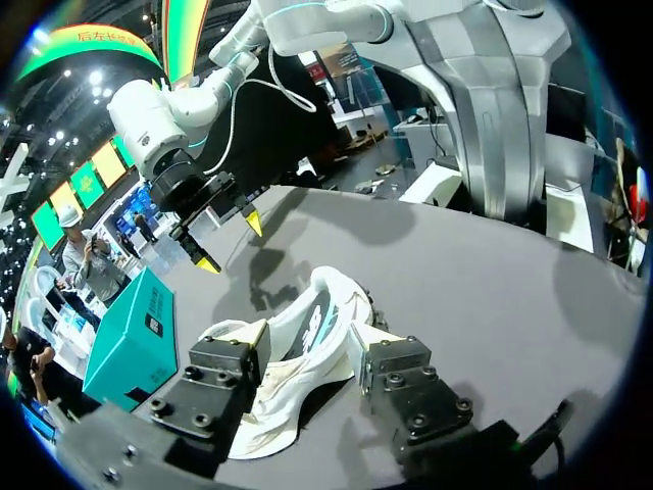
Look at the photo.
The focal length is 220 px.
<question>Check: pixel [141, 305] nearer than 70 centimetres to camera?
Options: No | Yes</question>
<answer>Yes</answer>
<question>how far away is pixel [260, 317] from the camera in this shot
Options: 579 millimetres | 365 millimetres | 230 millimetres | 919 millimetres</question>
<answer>365 millimetres</answer>
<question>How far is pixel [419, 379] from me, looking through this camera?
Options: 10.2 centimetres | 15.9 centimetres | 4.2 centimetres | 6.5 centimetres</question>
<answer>6.5 centimetres</answer>
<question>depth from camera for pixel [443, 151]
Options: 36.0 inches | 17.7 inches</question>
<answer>36.0 inches</answer>
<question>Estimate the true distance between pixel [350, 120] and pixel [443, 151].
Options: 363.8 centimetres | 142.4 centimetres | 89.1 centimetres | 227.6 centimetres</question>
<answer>363.8 centimetres</answer>
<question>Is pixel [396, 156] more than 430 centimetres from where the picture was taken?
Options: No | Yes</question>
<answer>No</answer>
